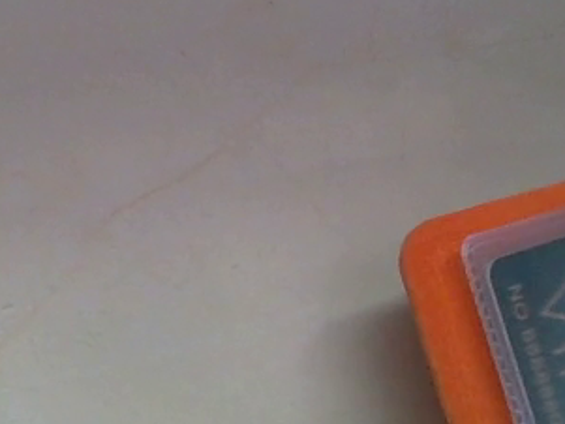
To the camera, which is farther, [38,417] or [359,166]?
[359,166]

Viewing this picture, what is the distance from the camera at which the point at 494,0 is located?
6.27 inches

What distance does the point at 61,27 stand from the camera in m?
0.139

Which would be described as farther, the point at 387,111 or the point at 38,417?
the point at 387,111

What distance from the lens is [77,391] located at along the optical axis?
0.421 feet

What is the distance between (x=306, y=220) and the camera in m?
0.143

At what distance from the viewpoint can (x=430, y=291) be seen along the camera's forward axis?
117mm

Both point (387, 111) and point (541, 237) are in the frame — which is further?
point (387, 111)

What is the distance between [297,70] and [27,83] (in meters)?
0.052

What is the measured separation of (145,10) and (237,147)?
3.2 centimetres

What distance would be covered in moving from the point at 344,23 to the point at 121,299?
70 millimetres

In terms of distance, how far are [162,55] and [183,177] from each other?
0.024 metres

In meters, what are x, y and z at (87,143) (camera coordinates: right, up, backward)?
(-0.037, 0.013, -0.136)

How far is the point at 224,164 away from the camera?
5.56 inches

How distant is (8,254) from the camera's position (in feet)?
0.426

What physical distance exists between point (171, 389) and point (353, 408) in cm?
3.4

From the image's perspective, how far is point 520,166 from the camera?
0.154 meters

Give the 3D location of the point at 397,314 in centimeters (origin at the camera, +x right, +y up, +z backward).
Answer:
(2.2, -2.0, -14.3)

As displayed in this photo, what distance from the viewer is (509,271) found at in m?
0.120

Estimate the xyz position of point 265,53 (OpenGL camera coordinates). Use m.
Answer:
(-0.004, 0.031, -0.147)
